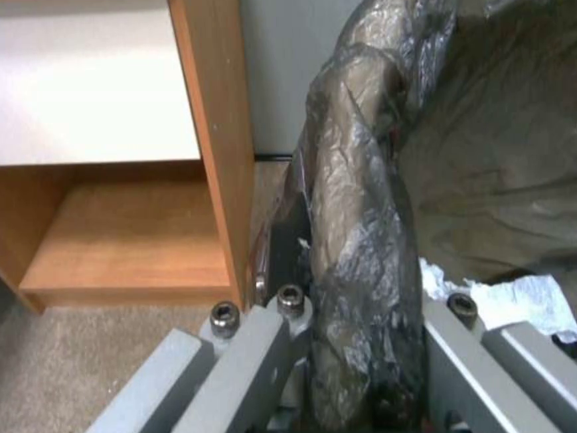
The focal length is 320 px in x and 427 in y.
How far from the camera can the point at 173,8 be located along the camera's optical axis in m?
0.266

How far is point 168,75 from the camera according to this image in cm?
29.9

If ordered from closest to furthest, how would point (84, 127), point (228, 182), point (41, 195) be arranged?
point (84, 127) → point (228, 182) → point (41, 195)

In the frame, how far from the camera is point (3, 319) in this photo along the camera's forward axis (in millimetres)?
577

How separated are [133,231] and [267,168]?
313mm

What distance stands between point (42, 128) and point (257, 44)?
0.392 metres

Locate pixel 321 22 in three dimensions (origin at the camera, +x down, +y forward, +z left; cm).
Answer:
(-26.5, 58.8, -5.8)

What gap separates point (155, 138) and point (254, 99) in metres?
0.369

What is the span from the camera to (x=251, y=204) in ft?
2.267

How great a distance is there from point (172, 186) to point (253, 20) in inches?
11.35

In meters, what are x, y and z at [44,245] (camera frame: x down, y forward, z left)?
(0.040, 0.569, 0.447)

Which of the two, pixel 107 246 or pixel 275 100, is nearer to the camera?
pixel 107 246

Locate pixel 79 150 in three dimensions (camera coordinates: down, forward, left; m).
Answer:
(-0.055, 0.345, 0.231)

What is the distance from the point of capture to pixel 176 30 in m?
0.277

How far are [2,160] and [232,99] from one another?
0.286m

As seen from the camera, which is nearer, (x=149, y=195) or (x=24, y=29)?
(x=24, y=29)

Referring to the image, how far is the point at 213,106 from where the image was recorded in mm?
366

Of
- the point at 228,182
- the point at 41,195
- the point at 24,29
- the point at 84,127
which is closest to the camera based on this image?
the point at 24,29

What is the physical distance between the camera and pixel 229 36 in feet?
1.547

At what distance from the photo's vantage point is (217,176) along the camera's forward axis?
1.245ft

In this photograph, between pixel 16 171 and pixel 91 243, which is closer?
pixel 16 171

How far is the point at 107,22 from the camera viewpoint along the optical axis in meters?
0.268

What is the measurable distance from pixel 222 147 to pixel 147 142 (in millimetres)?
93
